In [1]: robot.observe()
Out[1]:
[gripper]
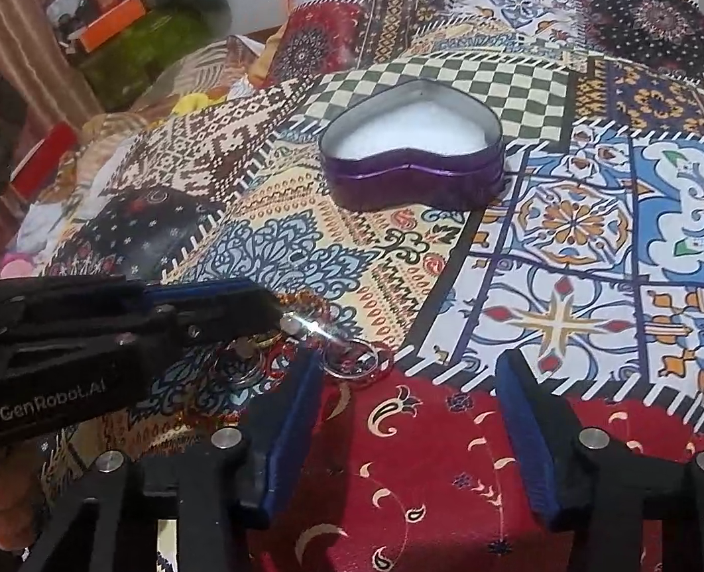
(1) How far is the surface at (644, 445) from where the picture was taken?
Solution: ~0.091m
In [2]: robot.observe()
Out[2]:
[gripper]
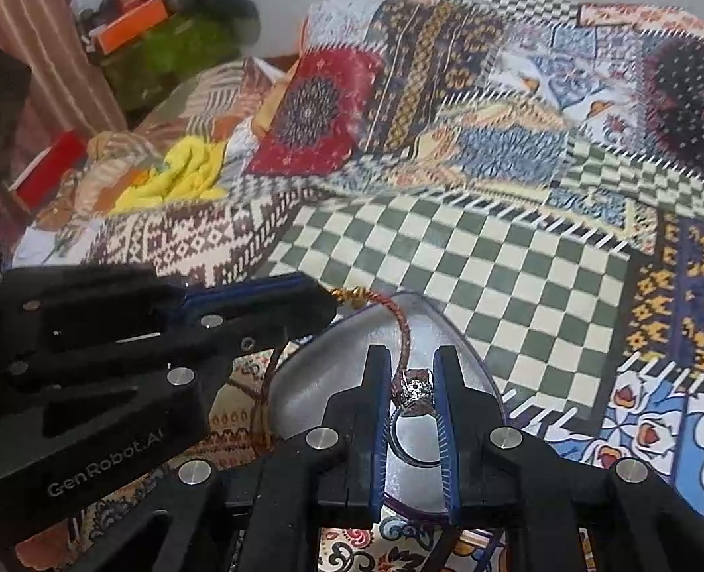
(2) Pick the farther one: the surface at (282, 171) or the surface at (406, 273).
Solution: the surface at (282, 171)
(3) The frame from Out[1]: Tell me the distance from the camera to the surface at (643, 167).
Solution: ~0.188m
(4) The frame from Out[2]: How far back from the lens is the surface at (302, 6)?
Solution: ~1.296m
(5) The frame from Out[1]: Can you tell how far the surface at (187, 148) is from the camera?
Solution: ~0.343m
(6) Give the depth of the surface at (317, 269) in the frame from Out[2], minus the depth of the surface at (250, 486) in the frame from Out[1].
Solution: 0.170m
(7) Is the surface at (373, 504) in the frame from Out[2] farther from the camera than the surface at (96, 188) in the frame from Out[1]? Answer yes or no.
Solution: no
